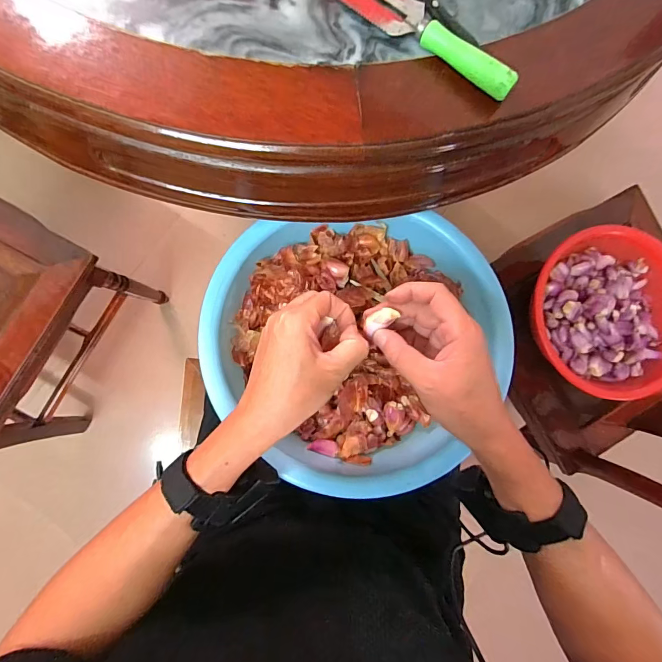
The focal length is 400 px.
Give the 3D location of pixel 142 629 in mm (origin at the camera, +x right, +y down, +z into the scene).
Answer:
(-144, 229, 305)

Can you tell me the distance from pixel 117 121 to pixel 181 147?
0.053 metres

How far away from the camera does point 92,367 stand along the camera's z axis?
102.9 centimetres

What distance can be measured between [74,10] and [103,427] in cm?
96.9

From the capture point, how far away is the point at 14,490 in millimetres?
1051

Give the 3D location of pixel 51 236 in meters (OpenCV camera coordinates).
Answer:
(-0.467, -0.158, 0.664)

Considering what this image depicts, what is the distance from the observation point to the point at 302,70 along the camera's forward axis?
350mm

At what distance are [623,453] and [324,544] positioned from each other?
0.633 metres

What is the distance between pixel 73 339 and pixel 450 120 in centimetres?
109.4

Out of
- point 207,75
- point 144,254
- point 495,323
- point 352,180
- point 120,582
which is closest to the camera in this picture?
point 120,582

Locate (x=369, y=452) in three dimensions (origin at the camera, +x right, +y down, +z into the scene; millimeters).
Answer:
(47, 150, 491)

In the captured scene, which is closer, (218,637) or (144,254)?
(218,637)

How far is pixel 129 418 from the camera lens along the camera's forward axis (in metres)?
1.073

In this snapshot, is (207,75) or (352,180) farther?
(352,180)

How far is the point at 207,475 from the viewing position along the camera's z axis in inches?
11.84

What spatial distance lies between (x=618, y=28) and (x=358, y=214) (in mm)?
298

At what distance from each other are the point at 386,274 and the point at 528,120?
0.217 metres

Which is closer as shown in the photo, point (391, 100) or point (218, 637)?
point (218, 637)

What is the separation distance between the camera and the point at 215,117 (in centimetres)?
34.0

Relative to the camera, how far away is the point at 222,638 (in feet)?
1.008

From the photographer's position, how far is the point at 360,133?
0.347 meters

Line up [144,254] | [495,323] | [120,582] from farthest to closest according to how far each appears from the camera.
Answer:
[144,254]
[495,323]
[120,582]

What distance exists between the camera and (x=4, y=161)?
101.0 centimetres
